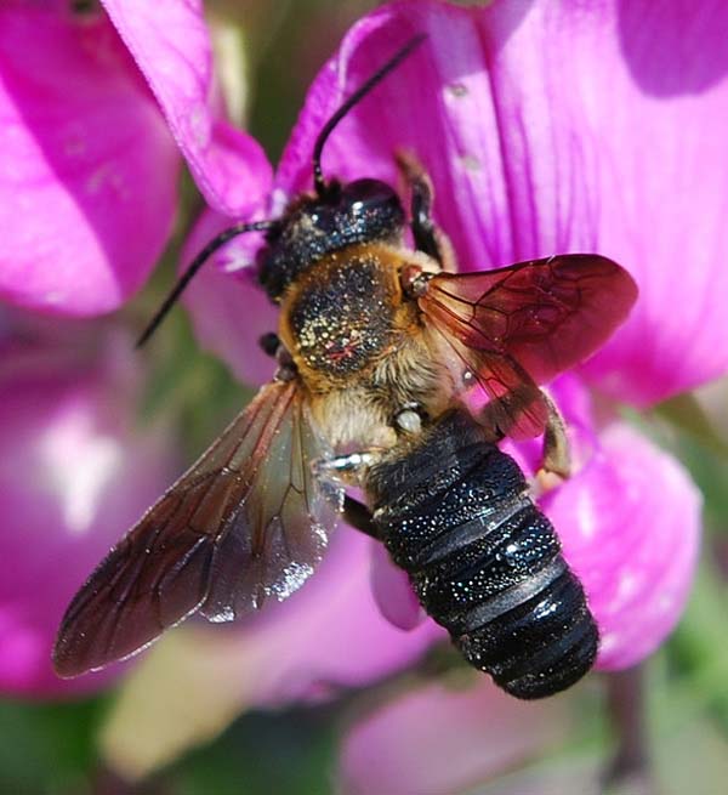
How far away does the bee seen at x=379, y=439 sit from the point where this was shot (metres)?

Depth: 0.115 m.

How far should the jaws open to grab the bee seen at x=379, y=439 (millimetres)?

Roughly 25 mm.

